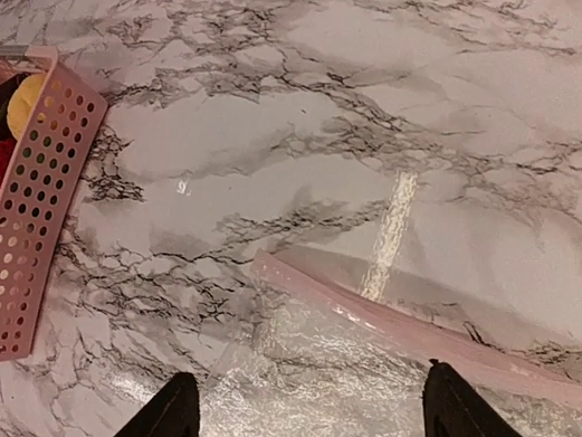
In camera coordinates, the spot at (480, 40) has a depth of 24.2 centimeters.
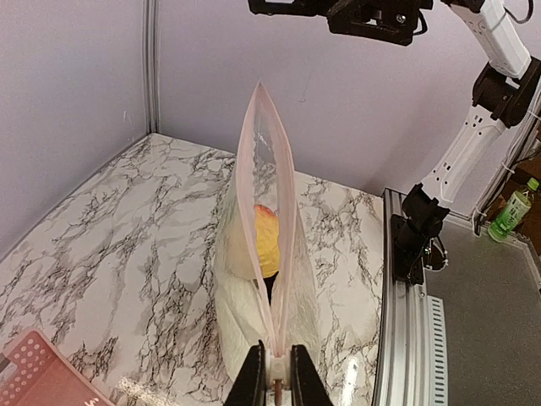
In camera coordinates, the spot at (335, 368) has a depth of 37.0 centimeters.
